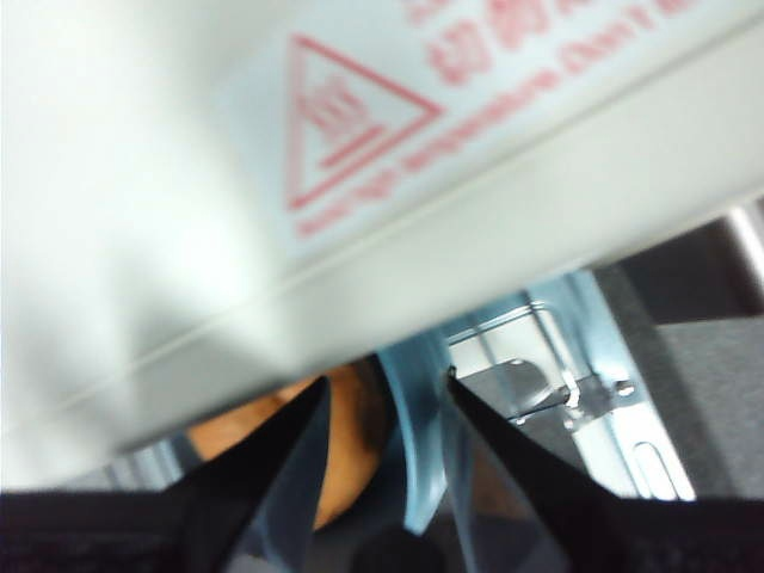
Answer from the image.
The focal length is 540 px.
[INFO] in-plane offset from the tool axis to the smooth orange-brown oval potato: left 0.8 cm, down 1.1 cm
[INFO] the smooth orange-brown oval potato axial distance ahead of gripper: 0.8 cm
